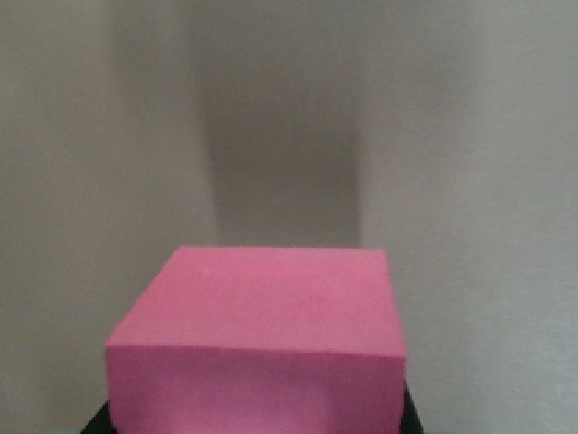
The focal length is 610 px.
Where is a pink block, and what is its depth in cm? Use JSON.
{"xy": [259, 359], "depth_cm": 11.8}
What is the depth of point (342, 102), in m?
0.244
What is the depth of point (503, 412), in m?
0.250
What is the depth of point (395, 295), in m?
0.253
